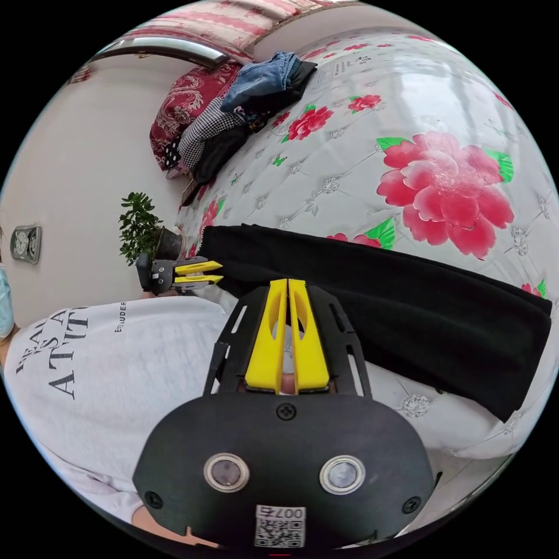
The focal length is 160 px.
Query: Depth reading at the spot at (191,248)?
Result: 114.6 centimetres
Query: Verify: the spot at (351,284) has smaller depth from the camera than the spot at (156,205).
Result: yes
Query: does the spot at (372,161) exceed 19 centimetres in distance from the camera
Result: yes
